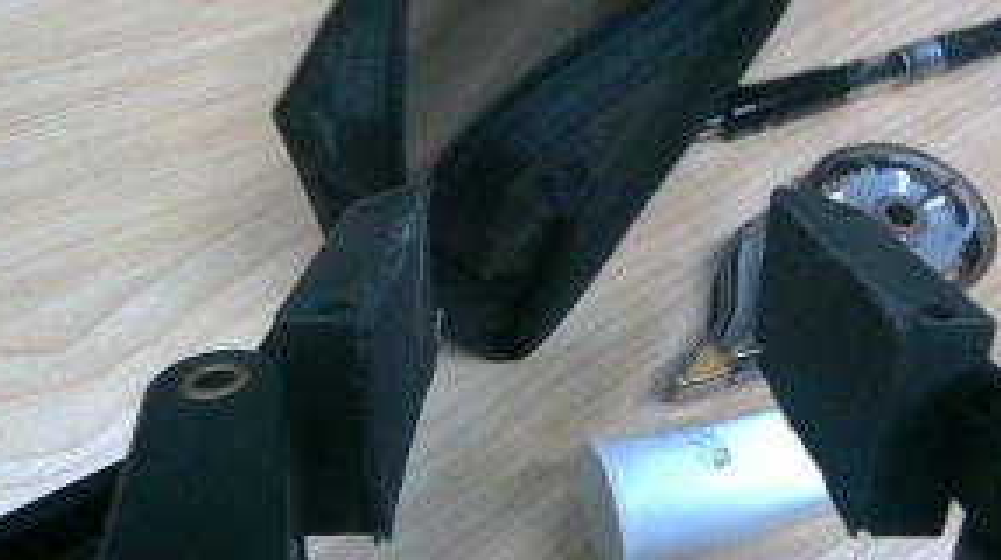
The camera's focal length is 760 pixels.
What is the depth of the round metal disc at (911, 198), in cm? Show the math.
Actual size: about 4.5 cm
Endpoints: (842, 152), (993, 253)
Size in the image = sqrt((993 - 842)^2 + (253 - 152)^2) = 182 px
Depth = focal length * actual size / size in the image = 760 * 4.5 / 182 = 18.8 cm
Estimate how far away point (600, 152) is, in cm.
14.1
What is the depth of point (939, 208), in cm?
19.8
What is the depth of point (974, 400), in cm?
7.0
